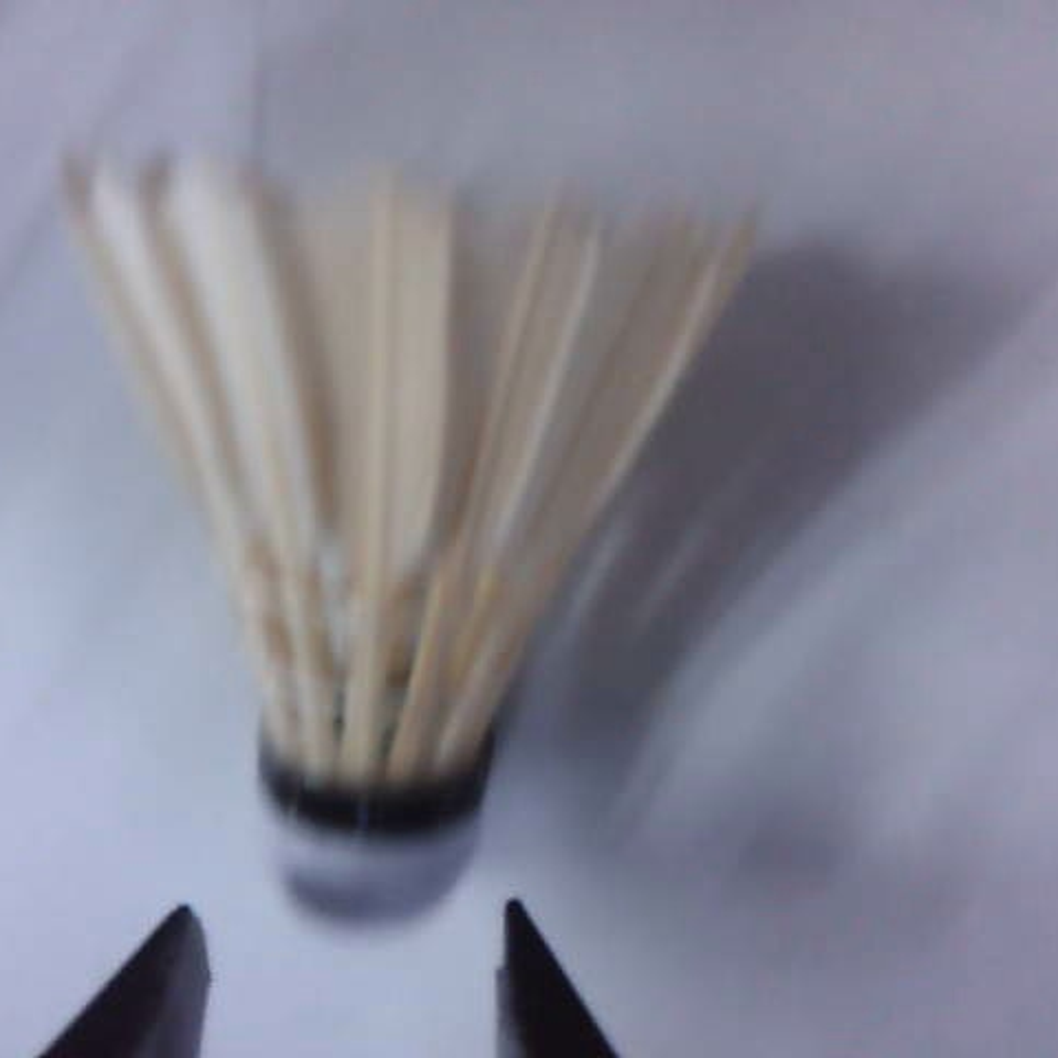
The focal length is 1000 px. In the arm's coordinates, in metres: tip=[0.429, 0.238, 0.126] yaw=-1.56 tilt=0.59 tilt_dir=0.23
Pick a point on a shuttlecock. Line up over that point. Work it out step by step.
Shuttlecock: pixel (402, 490)
Spot straight below the gripper: (371, 894)
Offset right in the image ≈ 0.004 m
Offset up in the image ≈ 0.040 m
Image right, in the arm's axes = (cos(yaw), sin(yaw)) = (cos(-1.56), sin(-1.56)) = (0.011, -1.000)
Image up, in the arm's axes = (-sin(yaw), cos(yaw)) = (1.000, 0.011)
Move = offset right * image right + offset up * image up = 0.004 * (0.011, -1.000) + 0.040 * (1.000, 0.011) = (0.040, -0.004) m
Target = tip + move = (0.429, 0.238) + (0.040, -0.004) = (0.469, 0.234) m
Length of the move = sqrt(0.040^2 + (-0.004)^2) = 0.040 m
Lined up before the move (within 0.02 m)? 0.040 >= 0.02, so no
